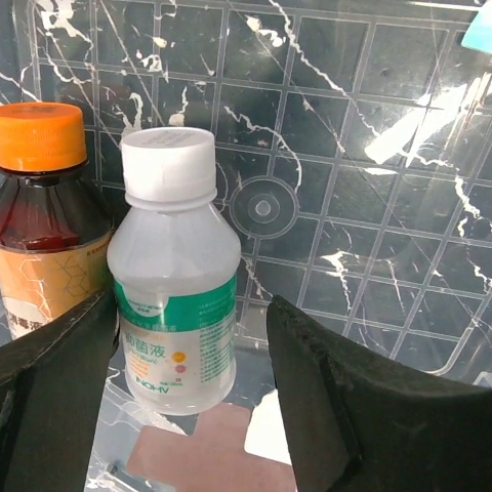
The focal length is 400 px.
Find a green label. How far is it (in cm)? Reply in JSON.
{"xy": [193, 309], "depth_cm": 12.8}
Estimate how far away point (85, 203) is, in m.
0.132
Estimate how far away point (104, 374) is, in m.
0.132
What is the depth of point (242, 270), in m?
0.169
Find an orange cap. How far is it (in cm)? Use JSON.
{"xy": [38, 140], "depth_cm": 11.8}
